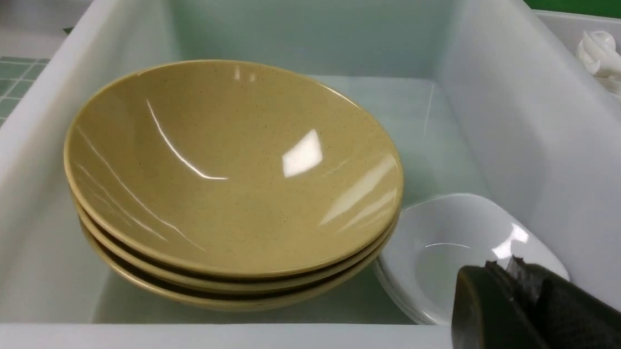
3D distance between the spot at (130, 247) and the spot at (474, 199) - 10.9 inches.
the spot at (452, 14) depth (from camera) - 23.7 inches.
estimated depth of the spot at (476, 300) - 4.0 inches.
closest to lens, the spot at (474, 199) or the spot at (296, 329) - The spot at (296, 329).
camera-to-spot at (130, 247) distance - 10.4 inches.
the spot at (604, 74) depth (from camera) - 23.7 inches.
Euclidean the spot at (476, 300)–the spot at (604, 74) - 24.1 inches.
